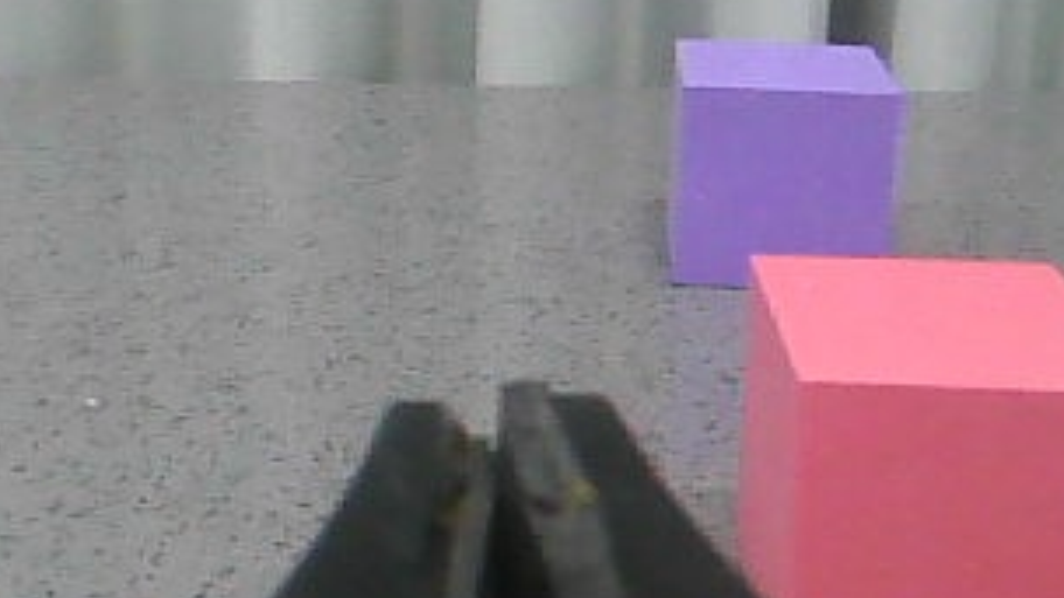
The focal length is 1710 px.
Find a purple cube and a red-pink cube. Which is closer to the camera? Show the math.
Purple cube: pixel (785, 127), depth ≈ 47.9 cm
Red-pink cube: pixel (950, 424), depth ≈ 28.6 cm
Compare the depths: 28.6 < 47.9
Closer to the camera: red-pink cube
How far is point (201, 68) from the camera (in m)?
0.741
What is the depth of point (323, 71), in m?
0.728
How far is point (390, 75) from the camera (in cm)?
75.4
